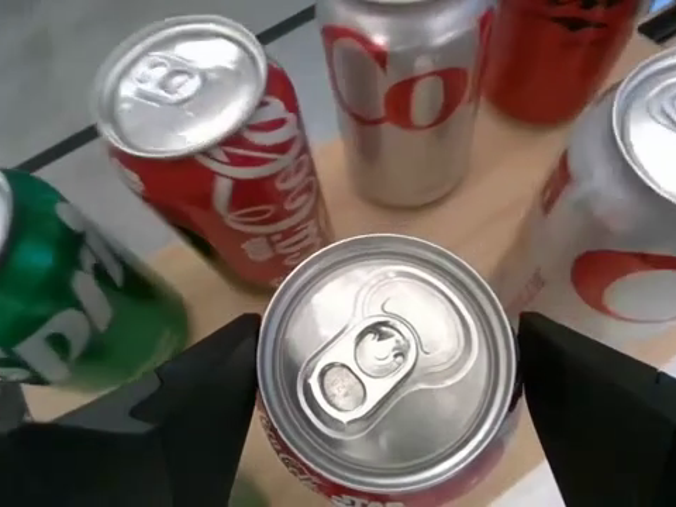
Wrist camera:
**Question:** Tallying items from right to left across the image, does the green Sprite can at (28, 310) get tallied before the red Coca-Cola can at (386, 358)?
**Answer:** No.

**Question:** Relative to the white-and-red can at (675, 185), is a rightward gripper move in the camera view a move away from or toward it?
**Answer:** Toward.

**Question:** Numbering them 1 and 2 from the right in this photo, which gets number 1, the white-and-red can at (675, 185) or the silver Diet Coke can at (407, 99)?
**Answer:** The white-and-red can.

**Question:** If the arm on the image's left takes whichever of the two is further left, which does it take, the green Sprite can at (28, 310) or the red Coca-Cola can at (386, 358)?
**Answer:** The green Sprite can.

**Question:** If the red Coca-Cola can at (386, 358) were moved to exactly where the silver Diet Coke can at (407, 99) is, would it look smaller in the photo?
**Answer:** Yes.

